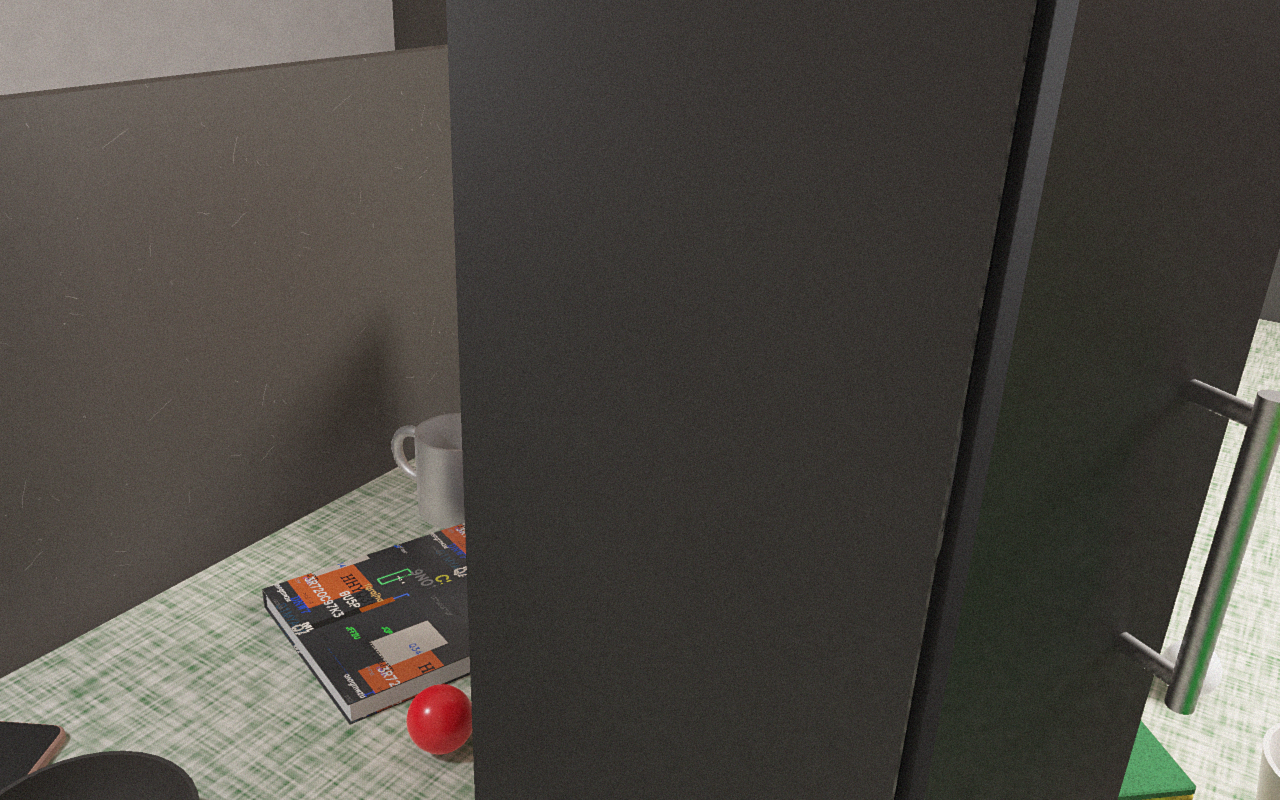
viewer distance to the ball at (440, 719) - 0.666 m.
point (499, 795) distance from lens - 0.522 m.
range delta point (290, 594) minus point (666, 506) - 0.393 m.
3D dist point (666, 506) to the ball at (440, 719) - 0.324 m.
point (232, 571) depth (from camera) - 0.864 m.
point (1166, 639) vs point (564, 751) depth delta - 0.336 m.
